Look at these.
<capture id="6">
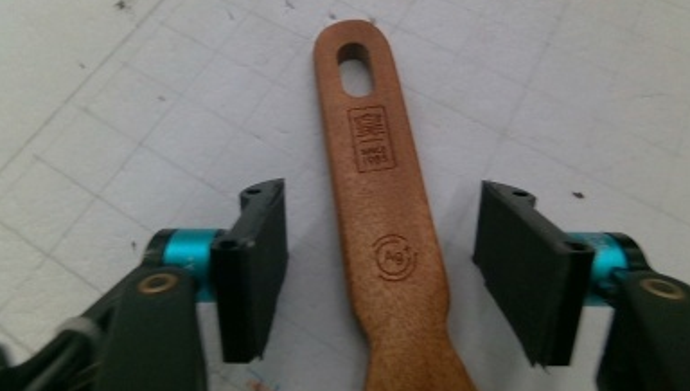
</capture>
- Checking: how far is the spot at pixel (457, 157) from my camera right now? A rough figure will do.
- 0.12 meters
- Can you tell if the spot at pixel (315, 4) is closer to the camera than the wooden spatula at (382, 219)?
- no
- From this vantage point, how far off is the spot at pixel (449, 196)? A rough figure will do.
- 0.11 meters
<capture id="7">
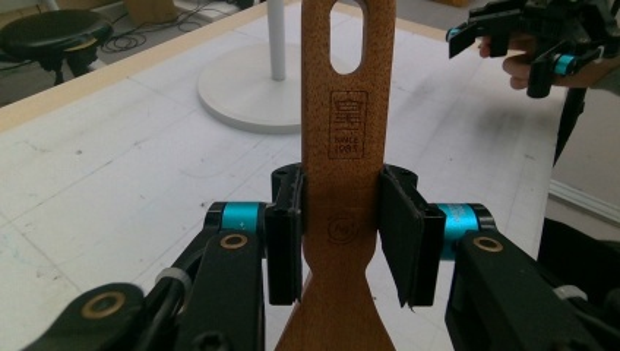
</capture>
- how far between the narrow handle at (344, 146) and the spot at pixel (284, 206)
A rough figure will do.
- 0.03 meters
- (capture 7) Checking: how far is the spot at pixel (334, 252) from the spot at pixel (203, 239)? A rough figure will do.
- 0.04 meters
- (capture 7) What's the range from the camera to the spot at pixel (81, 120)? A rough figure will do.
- 0.36 meters
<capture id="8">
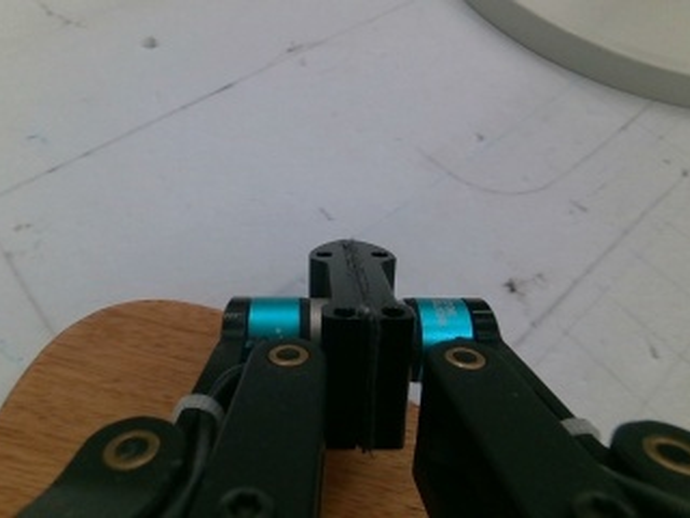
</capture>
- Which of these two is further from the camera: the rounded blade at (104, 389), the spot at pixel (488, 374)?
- the rounded blade at (104, 389)
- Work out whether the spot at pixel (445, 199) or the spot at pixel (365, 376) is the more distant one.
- the spot at pixel (445, 199)
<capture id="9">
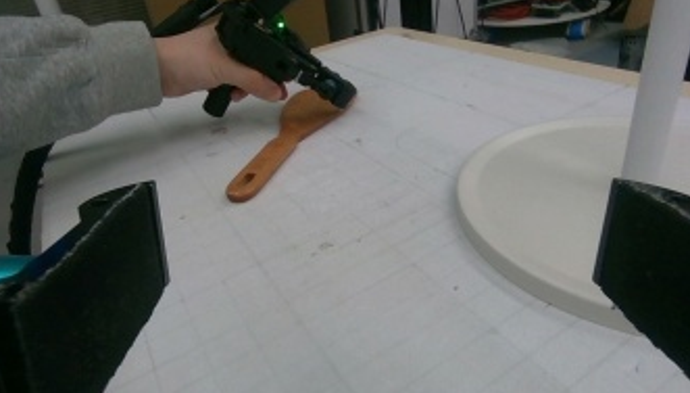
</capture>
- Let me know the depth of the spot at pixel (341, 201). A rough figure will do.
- 0.32 meters
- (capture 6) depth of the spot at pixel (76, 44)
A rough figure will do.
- 0.13 meters
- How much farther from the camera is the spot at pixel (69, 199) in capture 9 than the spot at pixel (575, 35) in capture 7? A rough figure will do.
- 0.10 meters
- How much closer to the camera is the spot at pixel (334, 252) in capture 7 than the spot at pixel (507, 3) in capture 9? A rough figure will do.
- 2.72 meters
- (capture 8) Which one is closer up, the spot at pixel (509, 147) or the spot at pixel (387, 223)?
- the spot at pixel (387, 223)
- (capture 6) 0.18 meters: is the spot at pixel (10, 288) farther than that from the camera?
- no
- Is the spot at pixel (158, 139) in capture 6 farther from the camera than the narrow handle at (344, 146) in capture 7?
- yes
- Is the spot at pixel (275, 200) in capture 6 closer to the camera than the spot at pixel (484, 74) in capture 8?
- yes
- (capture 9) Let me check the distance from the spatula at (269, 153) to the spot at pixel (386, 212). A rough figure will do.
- 0.13 meters
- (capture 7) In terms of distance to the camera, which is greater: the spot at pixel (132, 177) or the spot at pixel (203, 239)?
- the spot at pixel (132, 177)
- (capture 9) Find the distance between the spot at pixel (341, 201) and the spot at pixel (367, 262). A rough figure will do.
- 0.07 meters
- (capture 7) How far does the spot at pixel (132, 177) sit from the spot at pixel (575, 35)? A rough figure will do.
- 0.43 meters
